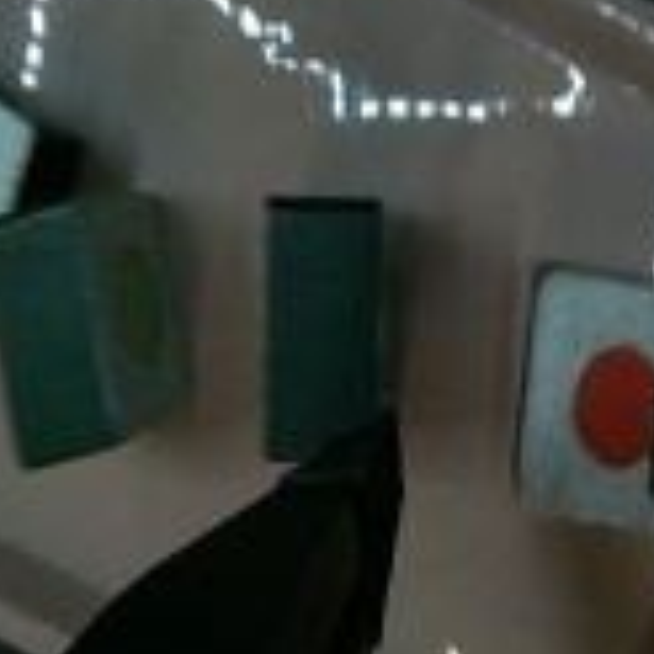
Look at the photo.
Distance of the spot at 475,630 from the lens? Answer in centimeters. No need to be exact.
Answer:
22
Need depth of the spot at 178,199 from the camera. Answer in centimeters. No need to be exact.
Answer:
24
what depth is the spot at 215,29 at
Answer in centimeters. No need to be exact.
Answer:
23
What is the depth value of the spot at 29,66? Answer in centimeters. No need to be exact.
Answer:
24
